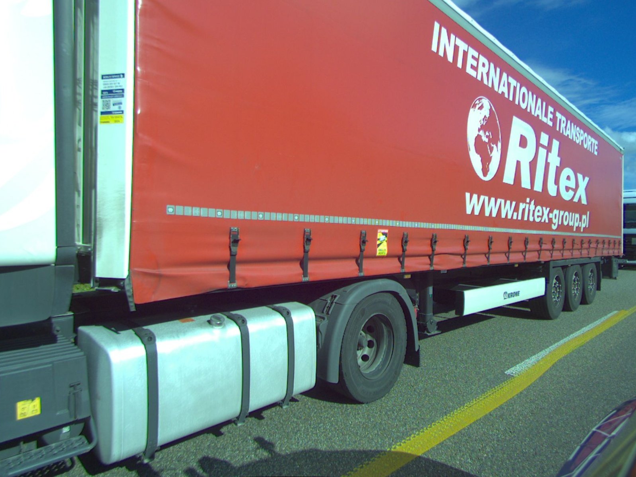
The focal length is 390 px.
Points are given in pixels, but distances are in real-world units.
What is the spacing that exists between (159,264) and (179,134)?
730mm

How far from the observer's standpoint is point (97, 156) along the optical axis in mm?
1949

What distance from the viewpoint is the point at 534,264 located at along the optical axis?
7.51m

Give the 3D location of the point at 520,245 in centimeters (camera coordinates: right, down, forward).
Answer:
(293, 10, 602)

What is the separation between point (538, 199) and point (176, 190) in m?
6.06

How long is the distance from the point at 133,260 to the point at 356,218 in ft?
5.74

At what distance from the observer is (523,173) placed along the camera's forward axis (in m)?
6.04

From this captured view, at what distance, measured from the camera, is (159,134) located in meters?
2.16

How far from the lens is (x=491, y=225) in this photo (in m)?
5.30

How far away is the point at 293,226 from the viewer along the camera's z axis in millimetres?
3358

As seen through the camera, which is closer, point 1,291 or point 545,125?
point 1,291

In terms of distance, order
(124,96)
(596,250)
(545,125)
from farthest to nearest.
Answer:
(596,250) > (545,125) > (124,96)

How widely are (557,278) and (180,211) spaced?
7.43 metres

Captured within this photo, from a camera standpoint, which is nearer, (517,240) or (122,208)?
(122,208)

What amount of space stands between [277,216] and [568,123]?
7.15m

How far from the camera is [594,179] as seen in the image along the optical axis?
8978 millimetres

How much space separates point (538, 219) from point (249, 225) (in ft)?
16.8

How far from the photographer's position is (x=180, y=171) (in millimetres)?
2252

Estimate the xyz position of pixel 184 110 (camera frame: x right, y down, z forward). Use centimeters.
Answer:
(-78, -72, 224)

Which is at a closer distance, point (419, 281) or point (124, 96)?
point (124, 96)

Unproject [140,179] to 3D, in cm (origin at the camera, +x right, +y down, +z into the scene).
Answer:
(-100, -32, 214)

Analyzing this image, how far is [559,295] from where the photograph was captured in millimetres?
7599

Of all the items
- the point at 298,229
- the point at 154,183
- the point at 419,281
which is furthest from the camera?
the point at 419,281
